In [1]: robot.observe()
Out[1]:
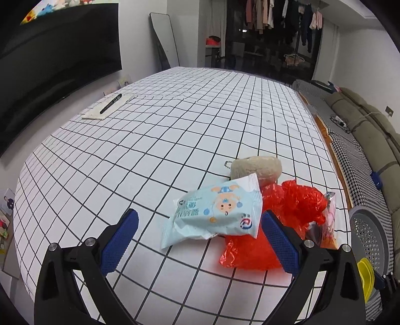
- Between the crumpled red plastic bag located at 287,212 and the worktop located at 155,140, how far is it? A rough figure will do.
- 264 mm
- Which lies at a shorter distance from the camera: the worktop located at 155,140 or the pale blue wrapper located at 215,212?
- The pale blue wrapper
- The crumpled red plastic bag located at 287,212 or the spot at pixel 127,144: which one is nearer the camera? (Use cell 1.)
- The crumpled red plastic bag located at 287,212
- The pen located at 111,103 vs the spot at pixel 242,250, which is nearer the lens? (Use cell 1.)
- The spot at pixel 242,250
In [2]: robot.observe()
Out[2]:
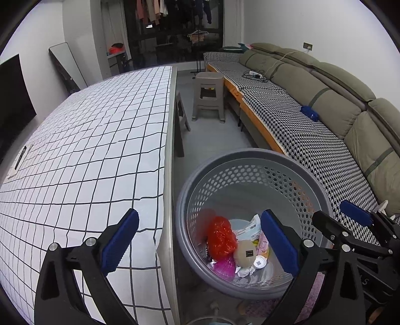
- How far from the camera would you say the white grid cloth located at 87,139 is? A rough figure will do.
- 302 mm
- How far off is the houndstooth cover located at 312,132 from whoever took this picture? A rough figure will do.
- 773 mm
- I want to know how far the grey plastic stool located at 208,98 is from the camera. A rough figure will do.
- 1515 mm
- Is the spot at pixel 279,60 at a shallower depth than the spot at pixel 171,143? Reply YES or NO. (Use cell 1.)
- NO
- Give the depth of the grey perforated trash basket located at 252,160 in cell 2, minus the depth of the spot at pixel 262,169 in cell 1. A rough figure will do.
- 125 mm
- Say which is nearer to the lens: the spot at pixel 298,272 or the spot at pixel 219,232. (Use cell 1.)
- The spot at pixel 298,272
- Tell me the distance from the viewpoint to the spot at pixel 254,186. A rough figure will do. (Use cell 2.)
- 347 mm
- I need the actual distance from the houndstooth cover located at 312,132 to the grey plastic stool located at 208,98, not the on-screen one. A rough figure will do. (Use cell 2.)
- 1103 mm
